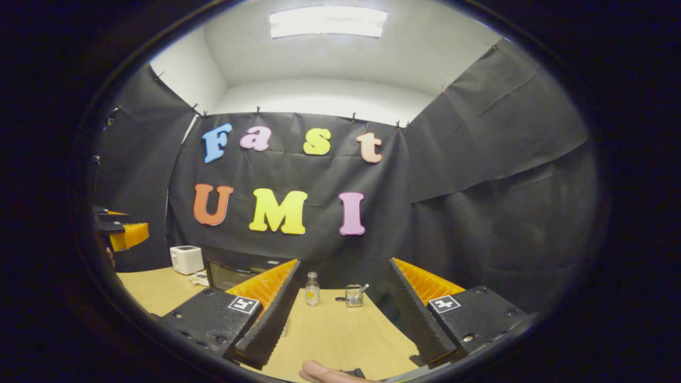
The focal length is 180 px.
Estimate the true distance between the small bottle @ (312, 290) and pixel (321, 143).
Around 103.6 centimetres.
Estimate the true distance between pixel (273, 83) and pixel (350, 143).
Around 161.2 centimetres.
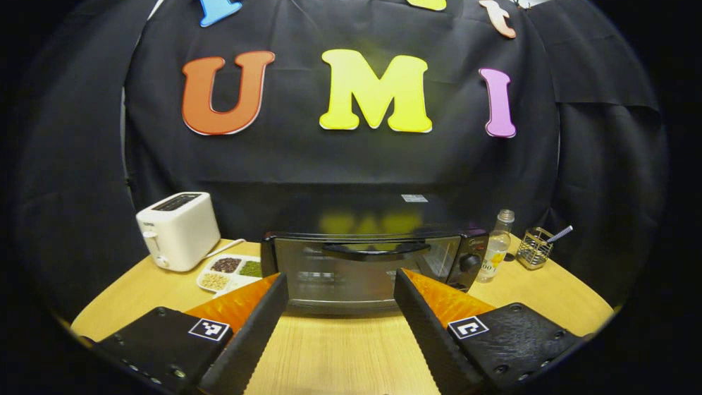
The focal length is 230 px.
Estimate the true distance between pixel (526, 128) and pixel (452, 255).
Around 69.8 centimetres.
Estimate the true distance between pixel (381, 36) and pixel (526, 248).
Around 79.8 centimetres.
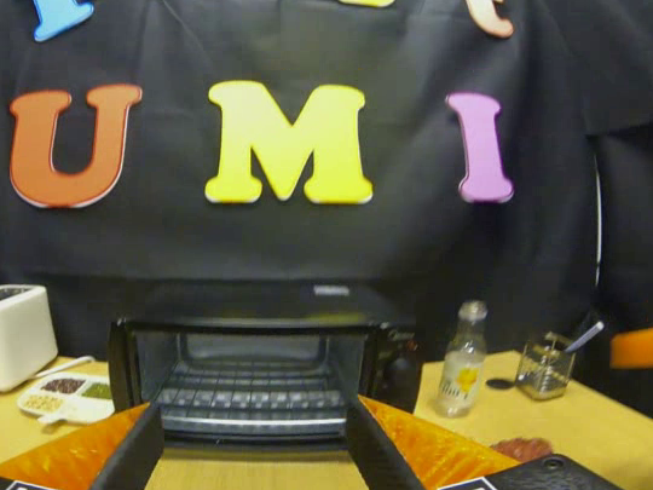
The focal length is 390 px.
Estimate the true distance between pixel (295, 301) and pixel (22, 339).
Around 44.1 centimetres.
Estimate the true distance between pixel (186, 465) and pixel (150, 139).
Around 64.3 centimetres.
